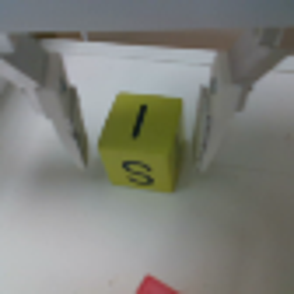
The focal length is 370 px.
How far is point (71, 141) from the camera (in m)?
0.19
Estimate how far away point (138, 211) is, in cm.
18.6
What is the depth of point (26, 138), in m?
0.22
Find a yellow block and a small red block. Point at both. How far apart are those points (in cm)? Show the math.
Yellow block: at (141, 141), depth ~ 16.6 cm
Small red block: at (152, 285), depth ~ 13.0 cm
Gap across the image ~ 5.1 cm
Depth gap = 16.6 - 13.0 = 3.6 cm
Distance = sqrt(gap across the image**2 + depth gap**2) = sqrt(5.1**2 + 3.6**2) = 6.2 cm
